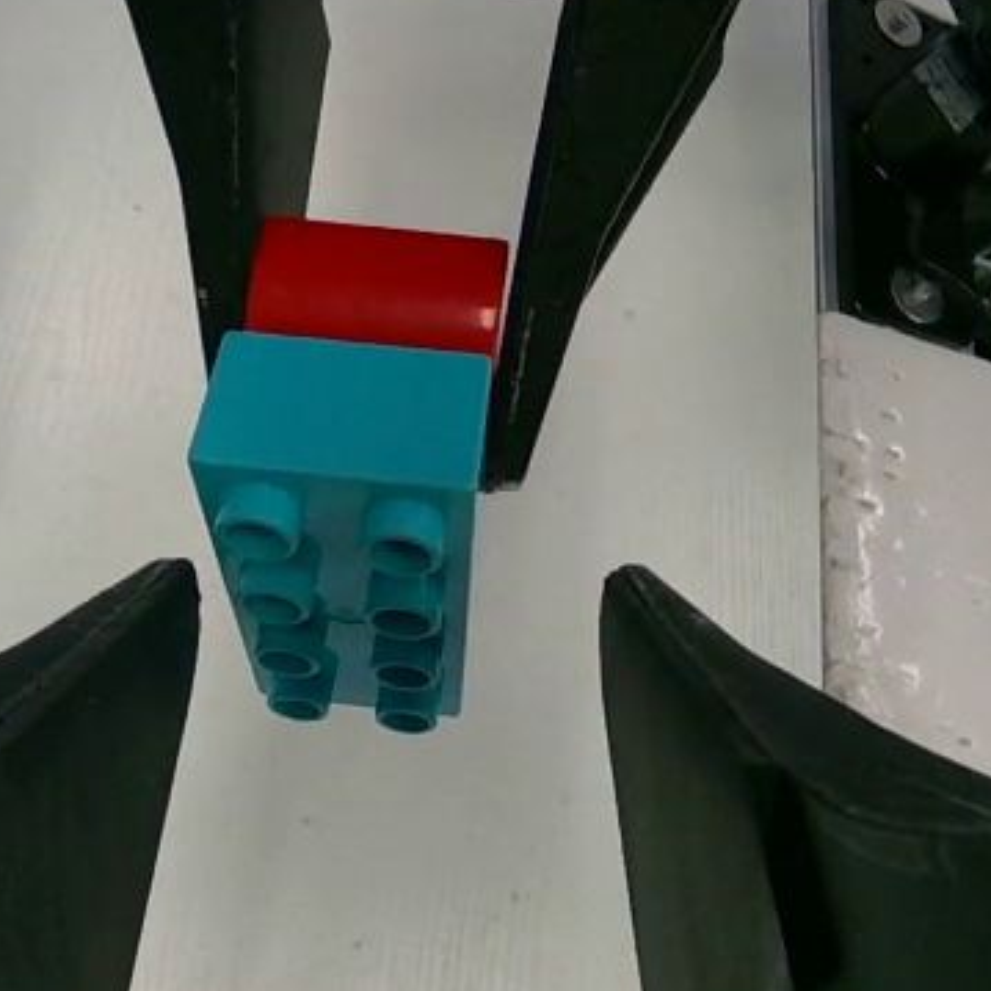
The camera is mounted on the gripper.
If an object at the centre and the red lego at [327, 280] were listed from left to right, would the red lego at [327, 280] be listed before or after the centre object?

before

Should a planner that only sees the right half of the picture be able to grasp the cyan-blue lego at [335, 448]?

no

